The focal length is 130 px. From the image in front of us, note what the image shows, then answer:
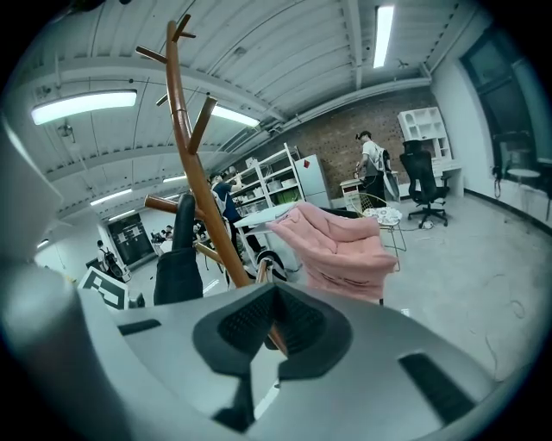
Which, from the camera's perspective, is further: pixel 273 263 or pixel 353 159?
pixel 353 159

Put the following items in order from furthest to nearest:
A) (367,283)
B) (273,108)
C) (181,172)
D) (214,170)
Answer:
(214,170) > (181,172) > (273,108) > (367,283)

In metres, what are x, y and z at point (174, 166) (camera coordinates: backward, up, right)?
(-3.104, 1.514, -3.051)

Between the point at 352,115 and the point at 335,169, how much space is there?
1.319 metres

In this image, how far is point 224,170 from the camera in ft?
14.667

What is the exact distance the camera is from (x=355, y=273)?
0.558 meters

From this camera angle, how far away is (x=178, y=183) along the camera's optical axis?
4.227m

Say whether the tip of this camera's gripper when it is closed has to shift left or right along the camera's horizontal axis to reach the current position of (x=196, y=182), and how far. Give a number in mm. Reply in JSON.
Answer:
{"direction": "left", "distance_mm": 124}

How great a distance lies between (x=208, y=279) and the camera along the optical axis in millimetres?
1933

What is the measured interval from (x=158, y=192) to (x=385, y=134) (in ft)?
23.681

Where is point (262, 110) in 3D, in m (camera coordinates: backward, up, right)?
(-2.086, 2.072, -0.297)

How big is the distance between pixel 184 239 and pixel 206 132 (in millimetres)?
3261

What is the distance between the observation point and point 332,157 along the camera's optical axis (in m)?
2.808

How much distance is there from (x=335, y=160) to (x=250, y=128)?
209.3cm

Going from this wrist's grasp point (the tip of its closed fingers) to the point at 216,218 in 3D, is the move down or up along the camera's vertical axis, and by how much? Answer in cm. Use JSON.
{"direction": "up", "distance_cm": 5.2}

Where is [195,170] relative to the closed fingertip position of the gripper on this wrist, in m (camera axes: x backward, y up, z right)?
(-0.076, 0.130, -0.126)

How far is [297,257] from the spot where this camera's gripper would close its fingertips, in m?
1.527

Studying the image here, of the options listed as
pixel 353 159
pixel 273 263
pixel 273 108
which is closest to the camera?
pixel 273 263

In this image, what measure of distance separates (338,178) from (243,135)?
2527mm

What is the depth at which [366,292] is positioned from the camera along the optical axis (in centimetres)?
61.3

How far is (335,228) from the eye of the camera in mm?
1017

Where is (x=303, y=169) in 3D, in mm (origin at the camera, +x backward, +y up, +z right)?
(-2669, 1045, 539)

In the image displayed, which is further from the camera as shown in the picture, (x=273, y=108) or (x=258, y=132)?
(x=258, y=132)

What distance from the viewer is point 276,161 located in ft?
11.166

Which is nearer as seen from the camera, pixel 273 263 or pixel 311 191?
pixel 273 263

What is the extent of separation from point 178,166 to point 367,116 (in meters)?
5.120

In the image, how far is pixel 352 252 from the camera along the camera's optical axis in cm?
85.4
